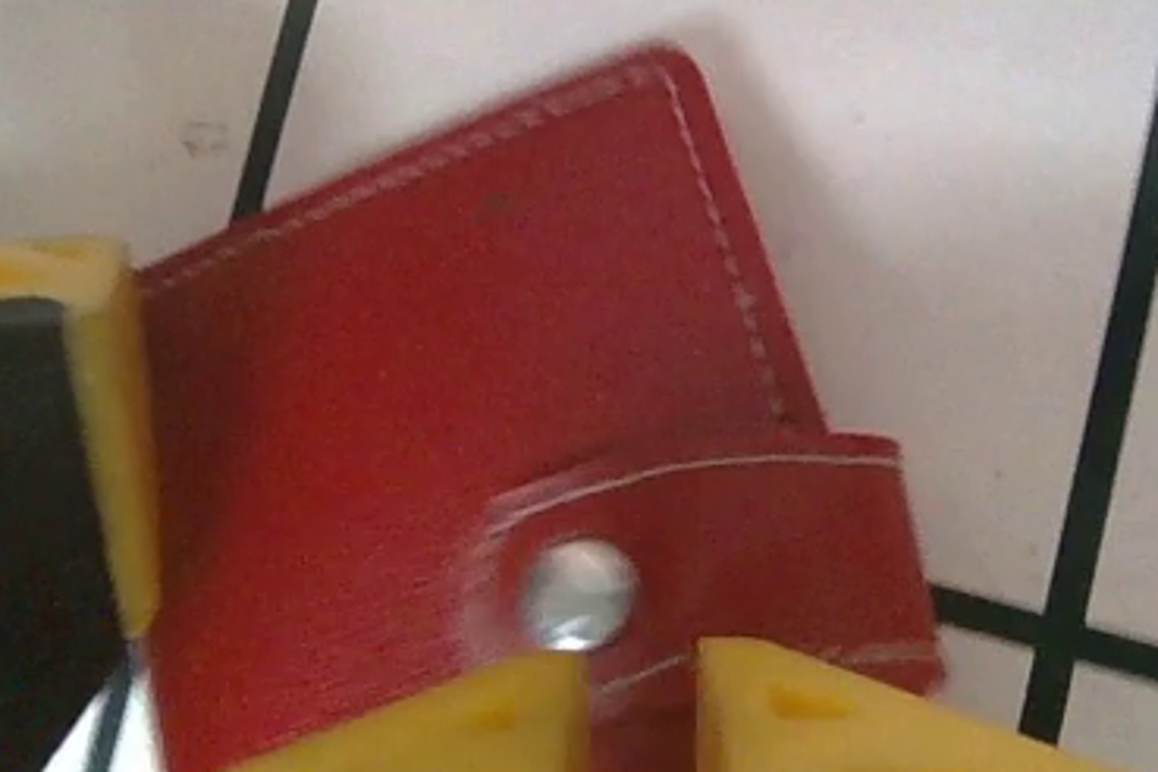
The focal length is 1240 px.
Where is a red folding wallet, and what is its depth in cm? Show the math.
Pixel: (506, 343)
Endpoints: (164, 743), (846, 437)
Apparent size = √((846 − 164)² + (743 − 437)²) = 748 px
Actual size ≈ 8.0 cm
Depth = focal length × actual size / apparent size = 1240 × 8.0 / 748 = 13.3 cm
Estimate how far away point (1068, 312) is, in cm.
12.6
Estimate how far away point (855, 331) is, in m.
0.13
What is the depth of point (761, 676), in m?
0.08
